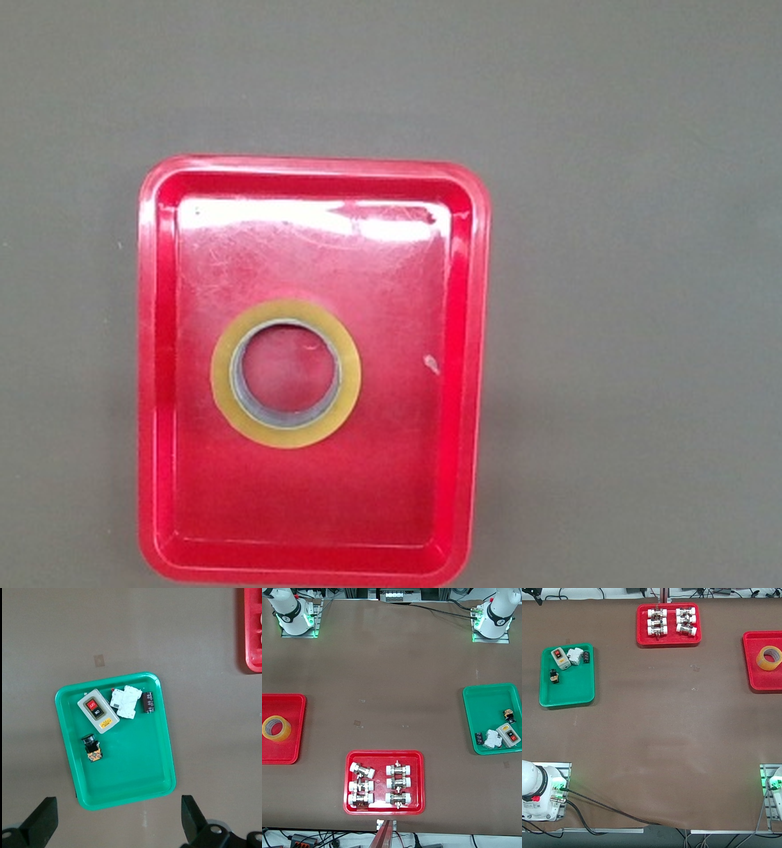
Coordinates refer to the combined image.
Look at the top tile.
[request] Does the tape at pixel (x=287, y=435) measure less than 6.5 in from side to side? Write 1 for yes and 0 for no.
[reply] 1
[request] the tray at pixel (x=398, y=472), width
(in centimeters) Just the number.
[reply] 27
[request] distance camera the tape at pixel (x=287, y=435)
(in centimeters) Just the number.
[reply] 52
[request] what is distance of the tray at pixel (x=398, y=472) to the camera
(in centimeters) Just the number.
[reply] 57
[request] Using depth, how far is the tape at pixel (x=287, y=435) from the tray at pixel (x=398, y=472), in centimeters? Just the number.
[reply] 11
